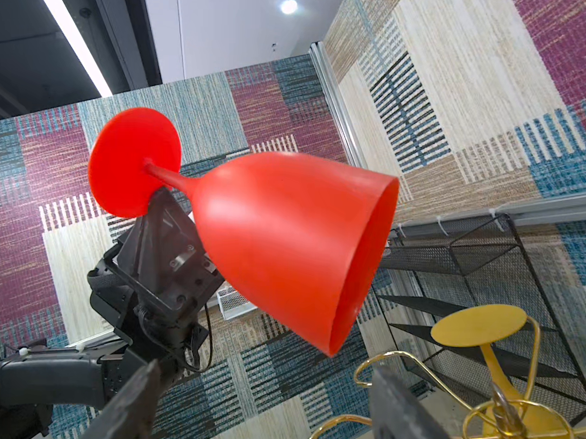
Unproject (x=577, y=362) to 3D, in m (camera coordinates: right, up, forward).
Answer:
(0.471, -0.220, 0.596)

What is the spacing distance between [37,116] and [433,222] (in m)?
0.95

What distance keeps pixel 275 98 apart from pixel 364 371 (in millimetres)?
745

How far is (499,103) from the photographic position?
54.2cm

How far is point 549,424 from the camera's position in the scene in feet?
0.73

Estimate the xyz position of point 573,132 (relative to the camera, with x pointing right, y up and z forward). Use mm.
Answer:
(385, 115, 474)

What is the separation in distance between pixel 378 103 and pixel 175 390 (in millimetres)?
811

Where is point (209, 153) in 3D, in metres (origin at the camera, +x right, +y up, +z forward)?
(-0.227, 0.167, 0.833)

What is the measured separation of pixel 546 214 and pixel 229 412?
73.9 centimetres

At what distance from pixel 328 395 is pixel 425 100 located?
0.70 metres

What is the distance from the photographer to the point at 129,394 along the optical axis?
0.252 ft

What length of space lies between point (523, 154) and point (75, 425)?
1.01m

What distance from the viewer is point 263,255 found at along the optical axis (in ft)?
0.45

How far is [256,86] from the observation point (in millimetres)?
893

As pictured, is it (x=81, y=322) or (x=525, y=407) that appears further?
(x=81, y=322)

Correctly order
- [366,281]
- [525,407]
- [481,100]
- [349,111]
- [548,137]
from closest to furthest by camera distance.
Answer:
1. [366,281]
2. [525,407]
3. [548,137]
4. [481,100]
5. [349,111]

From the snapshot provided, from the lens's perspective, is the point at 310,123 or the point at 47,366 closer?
the point at 47,366

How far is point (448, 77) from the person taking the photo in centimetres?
60.3

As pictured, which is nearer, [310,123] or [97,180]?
[97,180]

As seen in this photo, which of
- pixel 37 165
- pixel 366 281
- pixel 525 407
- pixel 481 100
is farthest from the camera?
pixel 37 165

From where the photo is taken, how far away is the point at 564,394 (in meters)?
0.58

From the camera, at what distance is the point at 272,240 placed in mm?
135

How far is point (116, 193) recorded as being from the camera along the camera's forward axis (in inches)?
8.09
